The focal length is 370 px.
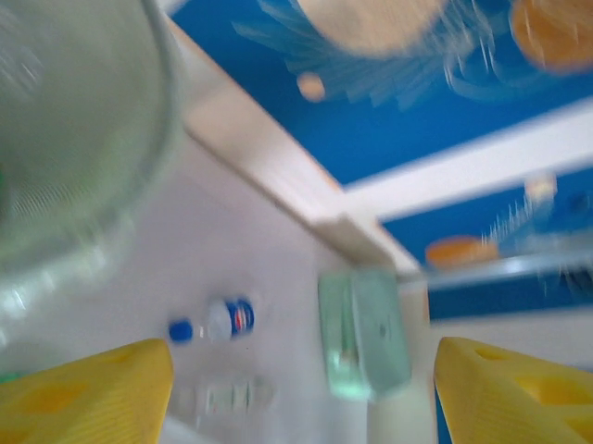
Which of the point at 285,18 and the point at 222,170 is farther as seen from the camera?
the point at 222,170

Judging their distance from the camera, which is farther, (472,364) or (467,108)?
(467,108)

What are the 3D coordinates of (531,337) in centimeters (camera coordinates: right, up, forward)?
(49.1, -24.3, 75.5)

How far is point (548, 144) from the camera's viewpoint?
1.842 feet

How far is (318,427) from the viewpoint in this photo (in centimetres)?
66.8

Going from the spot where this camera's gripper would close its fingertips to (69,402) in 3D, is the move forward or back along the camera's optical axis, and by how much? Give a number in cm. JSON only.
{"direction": "back", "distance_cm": 2.6}

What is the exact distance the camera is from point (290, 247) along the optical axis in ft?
2.435

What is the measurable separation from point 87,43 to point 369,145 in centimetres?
45.0

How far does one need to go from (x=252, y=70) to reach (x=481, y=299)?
0.722 m

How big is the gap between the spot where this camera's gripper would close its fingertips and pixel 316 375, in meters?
0.666

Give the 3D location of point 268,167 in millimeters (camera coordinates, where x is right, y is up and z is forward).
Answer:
(-54, 100, 680)

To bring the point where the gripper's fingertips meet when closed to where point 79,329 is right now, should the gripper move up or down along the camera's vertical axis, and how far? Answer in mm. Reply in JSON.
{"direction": "down", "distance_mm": 86}

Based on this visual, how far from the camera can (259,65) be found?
19.68 inches

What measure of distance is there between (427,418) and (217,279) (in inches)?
23.02

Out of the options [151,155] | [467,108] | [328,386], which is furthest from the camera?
[328,386]

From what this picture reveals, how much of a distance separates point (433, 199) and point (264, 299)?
37.5cm

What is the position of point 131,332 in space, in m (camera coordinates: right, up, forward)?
(-0.204, -0.137, 0.445)

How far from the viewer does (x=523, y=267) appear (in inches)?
32.17

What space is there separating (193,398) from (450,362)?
44.2 cm

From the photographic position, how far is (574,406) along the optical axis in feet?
0.198

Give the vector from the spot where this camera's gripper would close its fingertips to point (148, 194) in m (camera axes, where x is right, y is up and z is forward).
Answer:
(-0.080, 0.049, 0.099)

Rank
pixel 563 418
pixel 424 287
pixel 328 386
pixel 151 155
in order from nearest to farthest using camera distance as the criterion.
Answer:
1. pixel 563 418
2. pixel 151 155
3. pixel 328 386
4. pixel 424 287

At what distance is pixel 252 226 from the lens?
0.670 m

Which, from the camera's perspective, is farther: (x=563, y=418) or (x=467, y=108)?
(x=467, y=108)

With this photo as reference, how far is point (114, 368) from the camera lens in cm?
7.5

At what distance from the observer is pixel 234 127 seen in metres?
0.602

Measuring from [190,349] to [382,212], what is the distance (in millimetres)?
461
